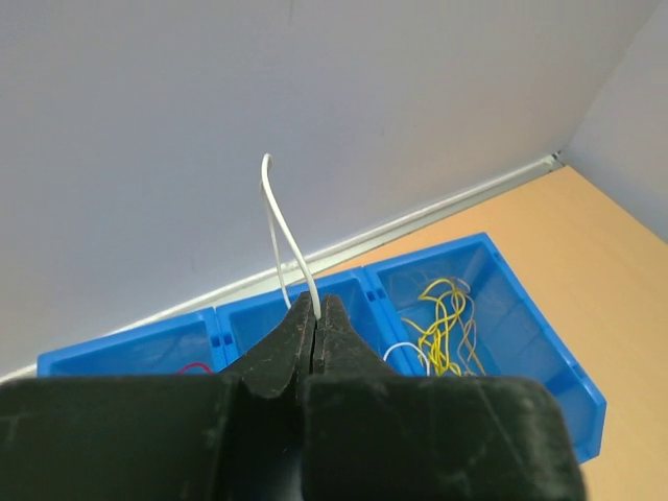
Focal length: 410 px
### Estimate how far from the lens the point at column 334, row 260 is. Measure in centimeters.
approximately 57.7cm

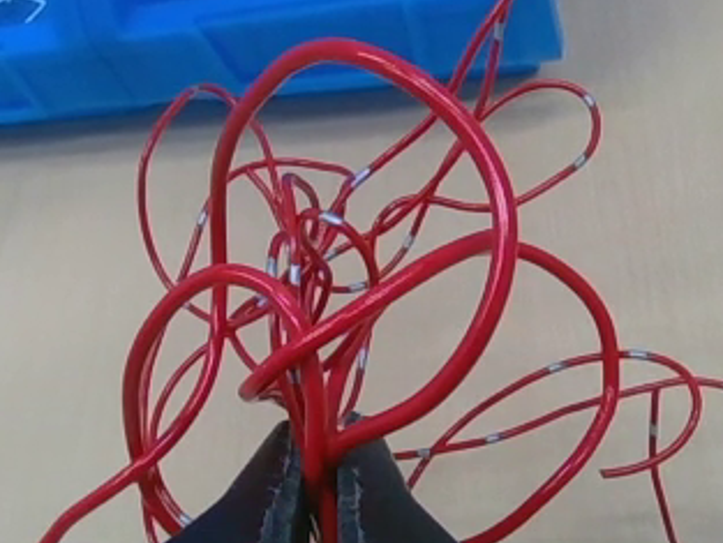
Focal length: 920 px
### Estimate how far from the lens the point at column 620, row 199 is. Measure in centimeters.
approximately 27.4cm

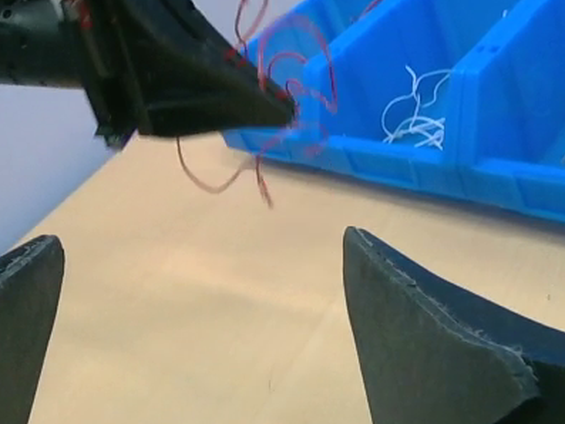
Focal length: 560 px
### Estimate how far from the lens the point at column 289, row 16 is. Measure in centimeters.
approximately 66.0cm

